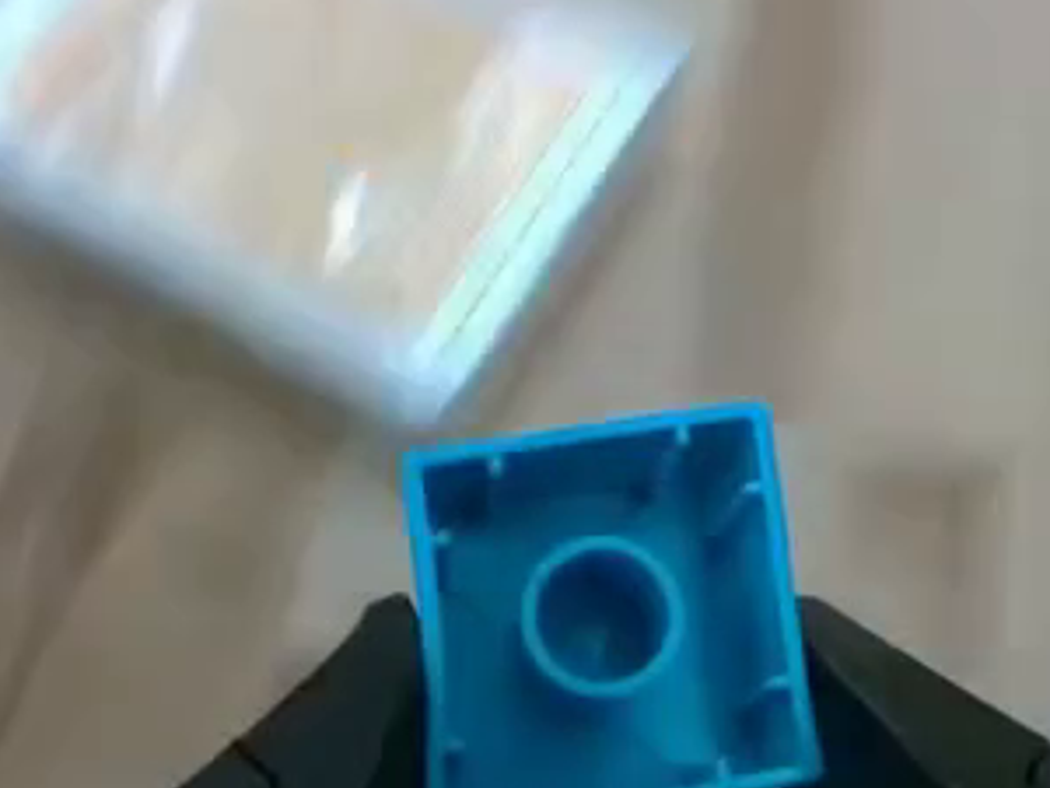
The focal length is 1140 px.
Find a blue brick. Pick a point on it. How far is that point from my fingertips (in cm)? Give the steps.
Where the fingertips would meet: at (609, 648), depth ≈ 11.0 cm
Blue brick: at (600, 537), depth ≈ 9.0 cm
Forward = object depth - fingertip depth = 9.0 - 11.0 = -2.0 cm
Right of the fingertips ≈ -0.3 cm
Down from the fingertips ≈ -1.2 cm
Total distance = sqrt(forward^2 + right^2 + down^2) = sqrt((-2.0)^2 + (-0.3)^2 + (-1.2)^2) = 2.4 cm
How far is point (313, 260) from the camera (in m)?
0.145
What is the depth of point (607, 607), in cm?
9.5
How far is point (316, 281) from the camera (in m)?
0.144
